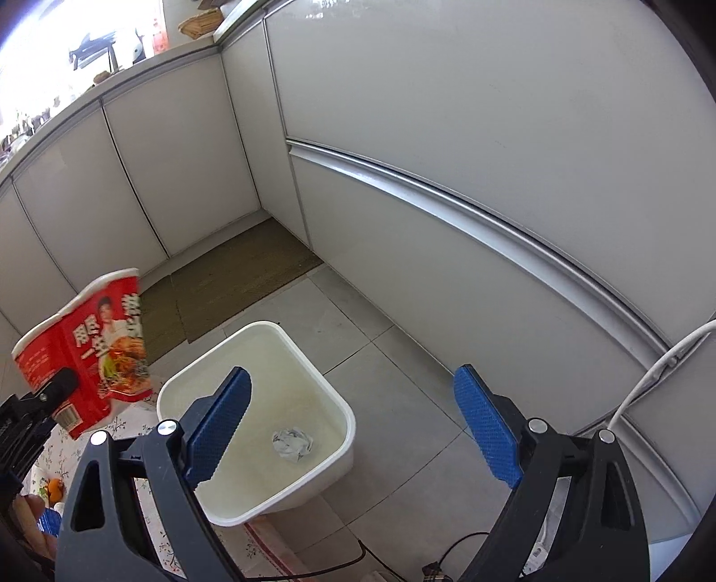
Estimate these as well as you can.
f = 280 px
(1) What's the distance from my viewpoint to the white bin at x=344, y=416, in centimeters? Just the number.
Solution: 27.9
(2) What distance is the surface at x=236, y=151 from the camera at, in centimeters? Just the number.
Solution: 78.9
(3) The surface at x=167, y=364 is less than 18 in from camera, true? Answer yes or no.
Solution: No
